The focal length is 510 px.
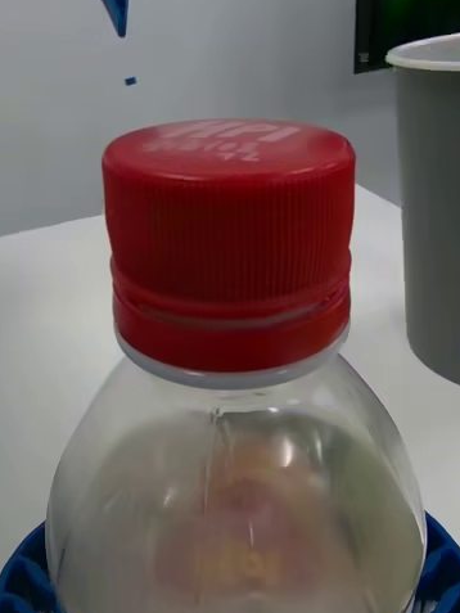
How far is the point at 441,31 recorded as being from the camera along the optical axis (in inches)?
55.66

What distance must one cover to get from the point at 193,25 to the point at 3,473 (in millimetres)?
1510

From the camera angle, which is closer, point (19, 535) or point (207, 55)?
point (19, 535)

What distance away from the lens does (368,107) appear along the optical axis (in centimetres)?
183.3

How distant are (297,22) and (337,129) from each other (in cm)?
38.2

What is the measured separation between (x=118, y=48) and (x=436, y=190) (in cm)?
142.9

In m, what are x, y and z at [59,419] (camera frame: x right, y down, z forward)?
(-0.139, 0.092, 0.411)

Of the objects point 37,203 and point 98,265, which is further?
point 37,203

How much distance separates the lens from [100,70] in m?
1.51

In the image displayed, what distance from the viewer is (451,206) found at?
320 mm

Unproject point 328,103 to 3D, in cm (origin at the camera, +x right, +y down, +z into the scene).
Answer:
(34.3, -70.7, 177.6)

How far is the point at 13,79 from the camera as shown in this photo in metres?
1.45

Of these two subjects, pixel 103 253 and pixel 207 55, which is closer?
pixel 103 253

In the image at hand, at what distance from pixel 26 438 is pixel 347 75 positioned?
5.647ft

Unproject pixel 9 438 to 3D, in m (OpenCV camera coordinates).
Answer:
(-0.174, 0.105, 0.396)

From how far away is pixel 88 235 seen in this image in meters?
0.78

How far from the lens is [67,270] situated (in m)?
0.68

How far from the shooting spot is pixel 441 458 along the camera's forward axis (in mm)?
329

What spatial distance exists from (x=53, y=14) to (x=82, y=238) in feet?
3.22

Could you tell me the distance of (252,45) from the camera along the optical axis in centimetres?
160.7

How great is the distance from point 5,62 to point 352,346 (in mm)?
1411

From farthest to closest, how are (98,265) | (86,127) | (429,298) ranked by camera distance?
(86,127), (98,265), (429,298)

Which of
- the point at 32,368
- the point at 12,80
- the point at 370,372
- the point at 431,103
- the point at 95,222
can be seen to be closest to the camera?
the point at 431,103
